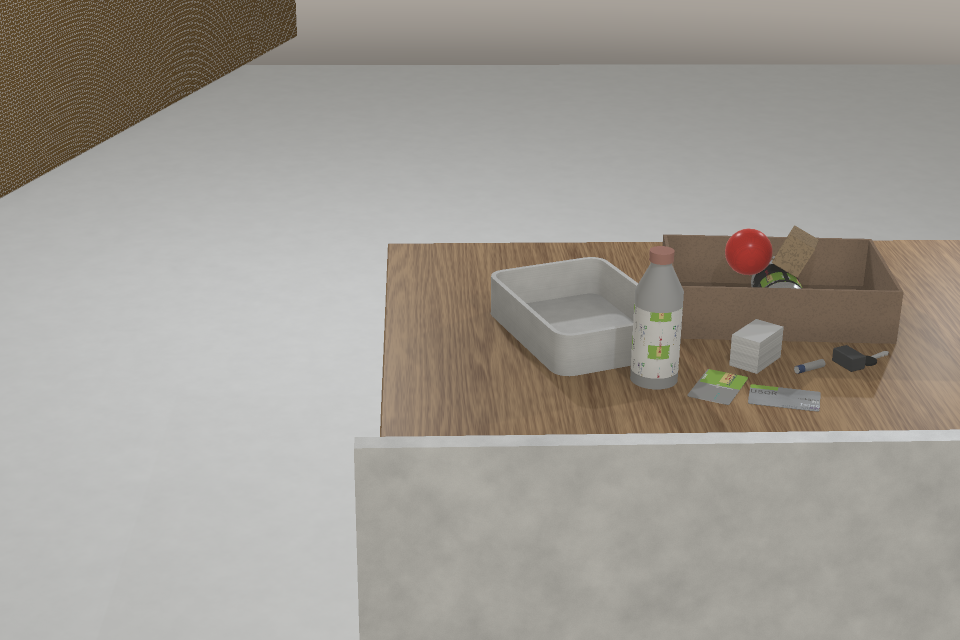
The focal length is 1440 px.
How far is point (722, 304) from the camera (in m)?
1.911
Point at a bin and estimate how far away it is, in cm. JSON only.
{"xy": [569, 310], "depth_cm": 200.9}
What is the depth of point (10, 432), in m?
3.201
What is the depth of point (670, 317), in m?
1.755
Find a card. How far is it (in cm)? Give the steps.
Position in the image: (784, 397)
Edge pixels: (749, 394), (819, 401)
Size in pixels = √((819 - 749)² + (401 - 394)²) = 70 px
Physical size ≈ 8.4 cm
Distance from the camera = focal length × physical size / size in pixels = 1440 × 8.4 / 70 = 172.8 cm
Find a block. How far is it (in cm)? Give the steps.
Position in the image: (849, 358)
Edge pixels: (833, 348), (864, 367)
Size in pixels = √((864 - 833)² + (367 - 348)²) = 36 px
Physical size ≈ 4.7 cm
Distance from the camera = focal length × physical size / size in pixels = 1440 × 4.7 / 36 = 188.0 cm
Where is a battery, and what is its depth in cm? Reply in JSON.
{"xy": [809, 366], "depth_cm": 183.9}
